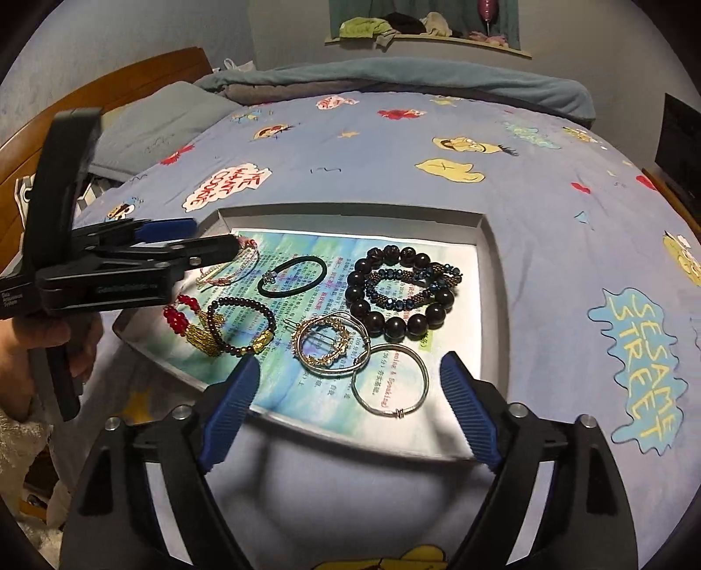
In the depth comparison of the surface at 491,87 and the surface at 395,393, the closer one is the surface at 395,393.
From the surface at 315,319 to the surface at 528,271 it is 18.2 cm.
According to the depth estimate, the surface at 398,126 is 50.9 cm from the camera.
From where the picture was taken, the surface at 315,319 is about 18.8 cm away.
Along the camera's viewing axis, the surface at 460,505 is 9.7 cm out.
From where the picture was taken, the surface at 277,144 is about 51.8 cm away.
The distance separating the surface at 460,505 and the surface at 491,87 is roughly 115.9 cm.
